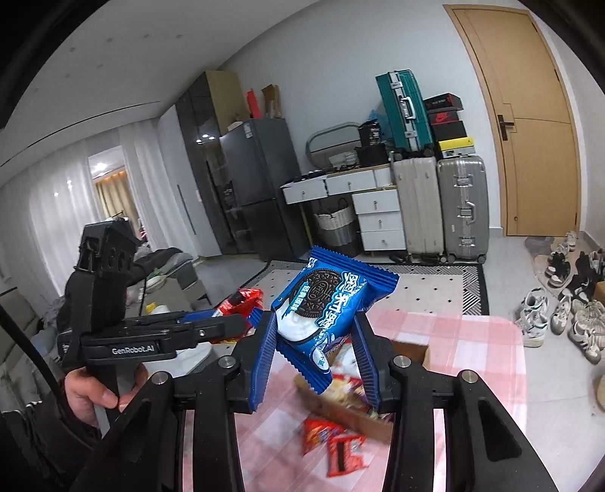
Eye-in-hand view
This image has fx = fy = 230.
Answer this for the image: pixel 175,176 closer to the camera than pixel 169,303? Reply YES or NO. Answer: NO.
Pixel 415,227 vs pixel 414,340: how much deeper into the scene is the first? In m, please. Tell me briefly. Answer: Depth difference is 1.09 meters.
Distance of pixel 205,172 from camera < 6 meters? Reply YES or NO. Answer: YES.
